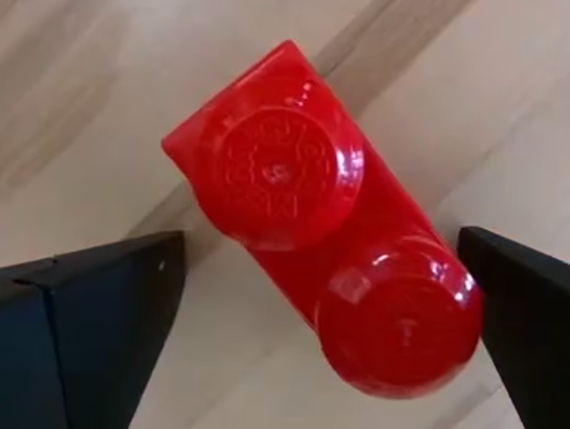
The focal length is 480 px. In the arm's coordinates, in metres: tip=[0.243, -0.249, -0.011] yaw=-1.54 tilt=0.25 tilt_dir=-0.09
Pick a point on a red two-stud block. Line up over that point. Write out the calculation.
Red two-stud block: pixel (300, 193)
Going straight down, the gripper lands at: (314, 250)
Offset right in the image ≈ -0.006 m
Offset up in the image ≈ 0.019 m
Image right, in the arm's axes = (cos(yaw), sin(yaw)) = (cos(-1.54), sin(-1.54)) = (0.031, -1.000)
Image up, in the arm's axes = (-sin(yaw), cos(yaw)) = (1.000, 0.031)
Move = offset right × image right + offset up × image up = -0.006 × (0.031, -1.000) + 0.019 × (1.000, 0.031) = (0.019, 0.007) m
New position = tip + move = (0.243, -0.249) + (0.019, 0.007) = (0.262, -0.242) m
Distance to move = √(0.019² + 0.007²) = 0.02025 m
Lined up already (within 0.02 m)? 0.02025 ≥ 0.02, so no
